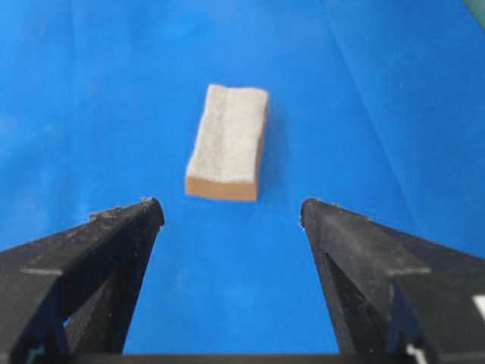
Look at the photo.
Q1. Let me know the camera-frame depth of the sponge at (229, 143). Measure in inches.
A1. Around 16.3 in

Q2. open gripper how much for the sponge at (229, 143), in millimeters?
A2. Around 55 mm

